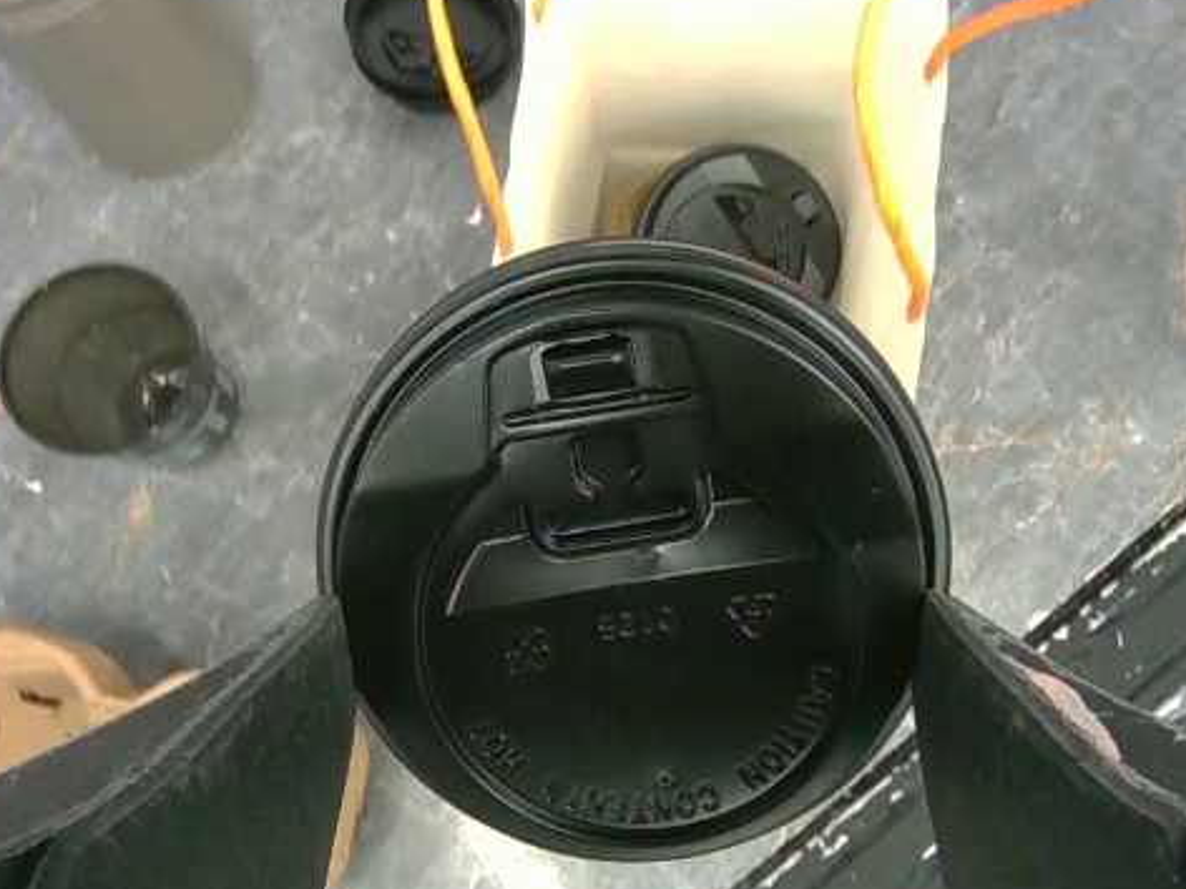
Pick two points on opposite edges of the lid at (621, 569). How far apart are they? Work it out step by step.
Real size ≈ 8.5 cm
Opposite edges: (531, 842), (726, 256)
Size in the image = √((726 - 531)² + (842 - 256)²) = 618 px
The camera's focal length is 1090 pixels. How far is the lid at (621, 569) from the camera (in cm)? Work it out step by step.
Distance = focal length · real size / size in the image = 1090 · 8.5 / 618 = 15.0 cm
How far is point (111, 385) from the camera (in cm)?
54.0
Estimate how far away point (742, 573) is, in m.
0.143
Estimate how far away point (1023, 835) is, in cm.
10.4
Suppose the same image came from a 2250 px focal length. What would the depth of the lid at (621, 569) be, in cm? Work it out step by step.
Distance = focal length · real size / size in the image = 2250 · 8.5 / 618 = 30.9 cm
